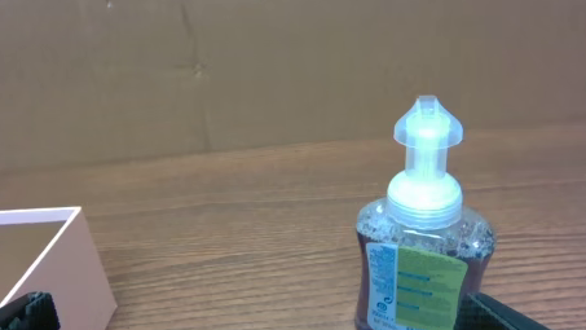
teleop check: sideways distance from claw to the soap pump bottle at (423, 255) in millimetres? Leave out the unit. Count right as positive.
100
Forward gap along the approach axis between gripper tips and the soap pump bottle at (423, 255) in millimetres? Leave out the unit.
128
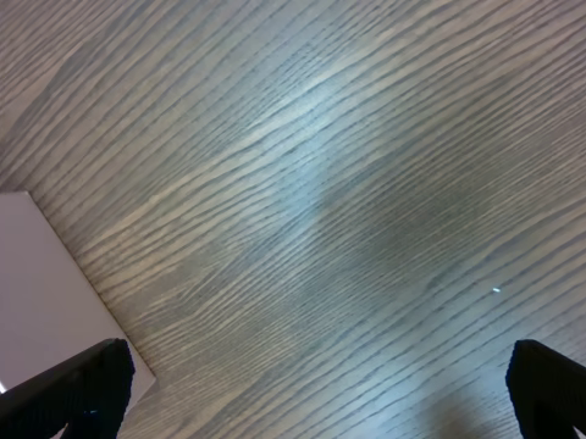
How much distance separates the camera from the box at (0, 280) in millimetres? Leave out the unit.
251
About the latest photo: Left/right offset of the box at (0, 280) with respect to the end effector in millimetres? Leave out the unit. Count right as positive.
-202
